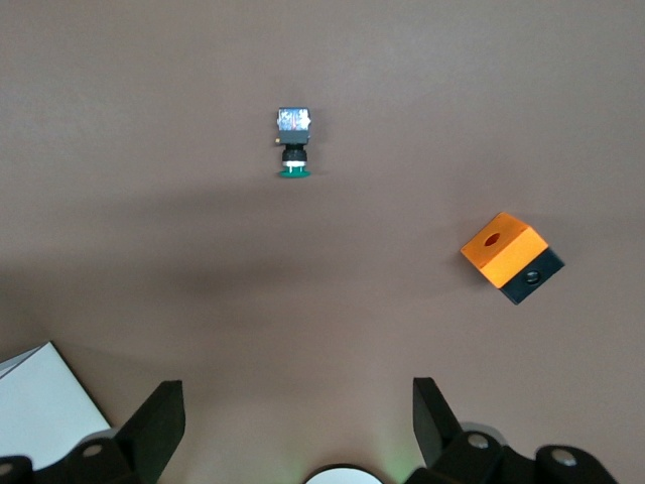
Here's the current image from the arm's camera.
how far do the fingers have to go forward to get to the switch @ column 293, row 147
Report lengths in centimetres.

The switch @ column 293, row 147 lies ahead of the gripper tips, along the gripper axis, by 30.7 centimetres.

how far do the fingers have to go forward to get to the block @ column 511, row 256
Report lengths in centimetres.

The block @ column 511, row 256 lies ahead of the gripper tips, along the gripper axis, by 26.8 centimetres.

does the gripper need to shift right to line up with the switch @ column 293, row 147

No

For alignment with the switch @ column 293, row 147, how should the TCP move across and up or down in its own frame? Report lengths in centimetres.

Aligning the claw with the switch @ column 293, row 147 in the gripper's frame takes 2.2 centimetres to the left and 13.6 centimetres up.

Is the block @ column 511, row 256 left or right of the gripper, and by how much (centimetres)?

Seen from the wrist camera, the block @ column 511, row 256 is offset from the fingertips by 22.0 centimetres to the right.

